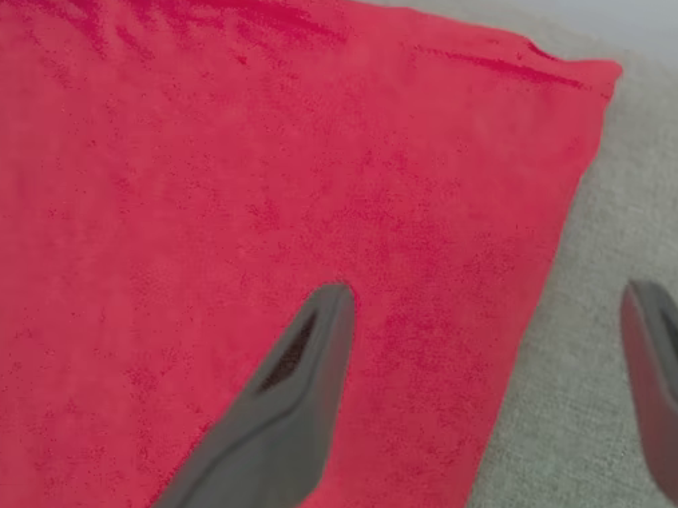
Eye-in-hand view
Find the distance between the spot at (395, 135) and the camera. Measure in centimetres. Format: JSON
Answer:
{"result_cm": 26.4}
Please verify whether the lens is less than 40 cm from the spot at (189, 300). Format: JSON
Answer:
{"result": true}
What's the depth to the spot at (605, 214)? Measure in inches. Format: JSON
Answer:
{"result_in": 9.5}
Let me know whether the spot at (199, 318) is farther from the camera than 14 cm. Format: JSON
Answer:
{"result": true}
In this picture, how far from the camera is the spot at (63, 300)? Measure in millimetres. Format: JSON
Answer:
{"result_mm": 243}
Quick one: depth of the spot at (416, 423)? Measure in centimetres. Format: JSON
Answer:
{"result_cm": 21.7}
